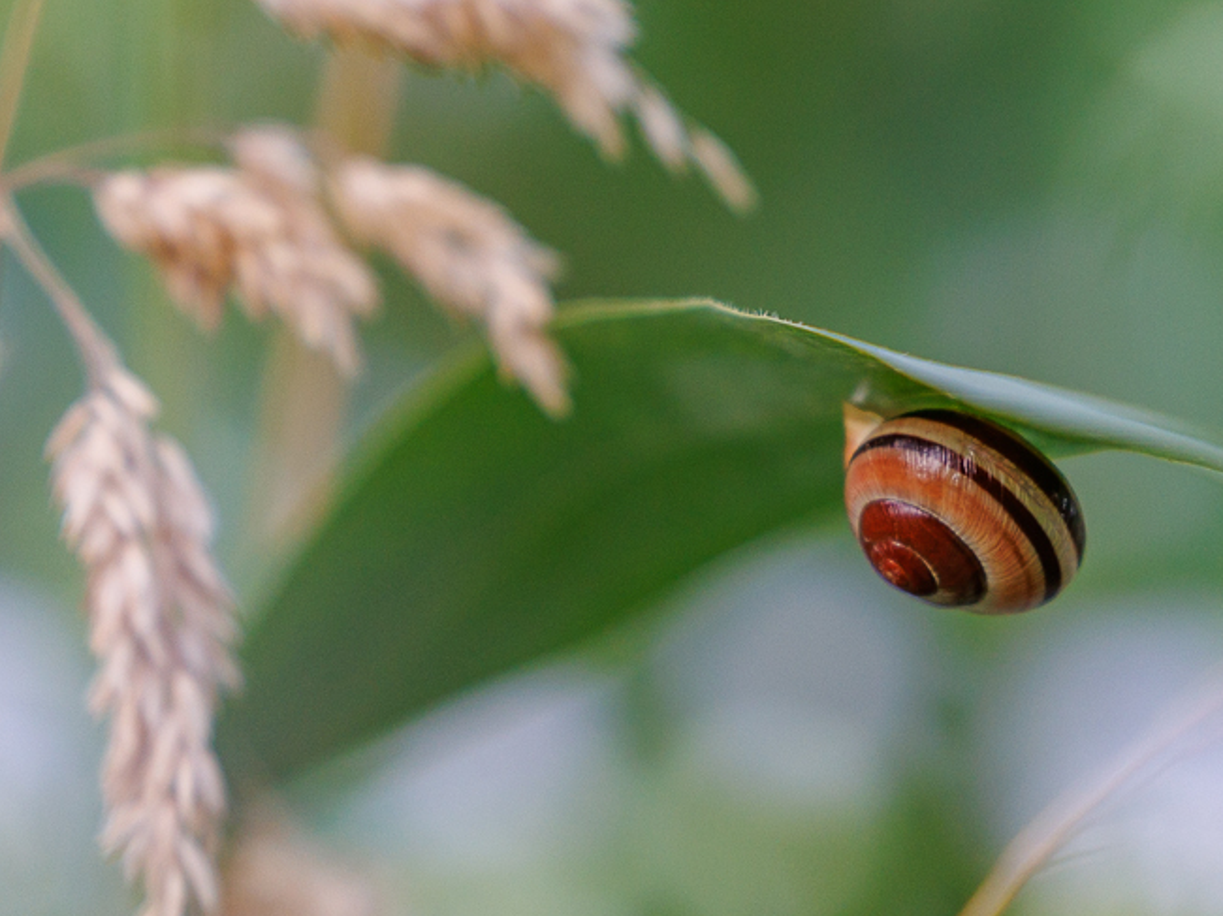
How wide is the brown striped shell @ (962, 510), so I know how far to open the claw, in centimeters?
Something like 2.0 cm.
Give me the direct distance from the brown striped shell @ (962, 510) to the green leaf @ (761, 461). [centimeters]
~1.7 cm
What's the depth of the brown striped shell @ (962, 510) in this frame, in centimeters?
Approximately 13.9 cm.
